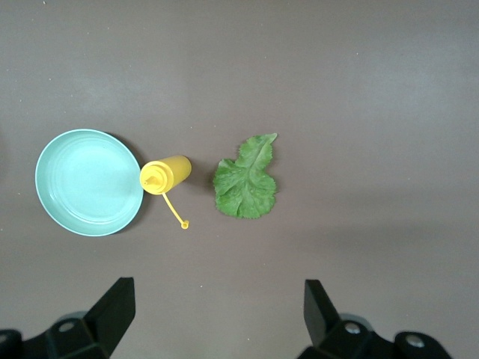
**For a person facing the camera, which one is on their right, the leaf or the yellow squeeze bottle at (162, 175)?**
the yellow squeeze bottle

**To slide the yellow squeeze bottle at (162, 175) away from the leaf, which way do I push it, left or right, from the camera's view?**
left

